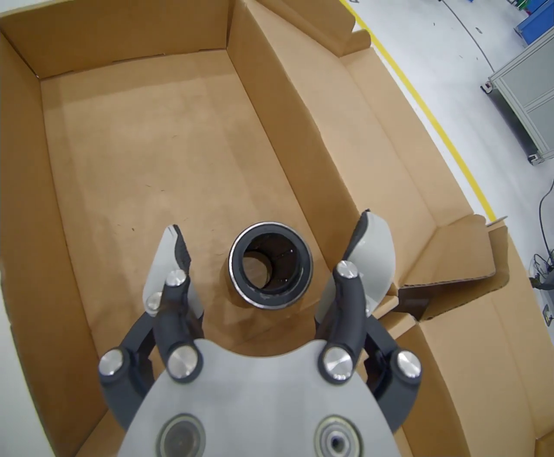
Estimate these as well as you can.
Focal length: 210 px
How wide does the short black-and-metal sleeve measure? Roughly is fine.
Close to 0.05 metres.
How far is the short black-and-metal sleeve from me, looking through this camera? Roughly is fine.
The short black-and-metal sleeve sits about 0.12 metres away.
